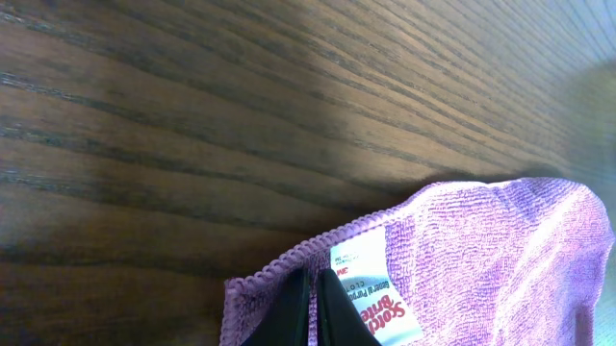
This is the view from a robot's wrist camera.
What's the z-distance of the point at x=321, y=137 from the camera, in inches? Around 4.2in.
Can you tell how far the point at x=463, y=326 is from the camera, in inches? Around 5.8in.
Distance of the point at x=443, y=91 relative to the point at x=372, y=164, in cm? Straight line: 5.8cm.
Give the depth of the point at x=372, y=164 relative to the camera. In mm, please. The camera is 121mm from the point at x=372, y=164.
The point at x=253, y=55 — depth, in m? Depth: 0.092m.
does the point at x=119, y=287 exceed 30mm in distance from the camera Yep
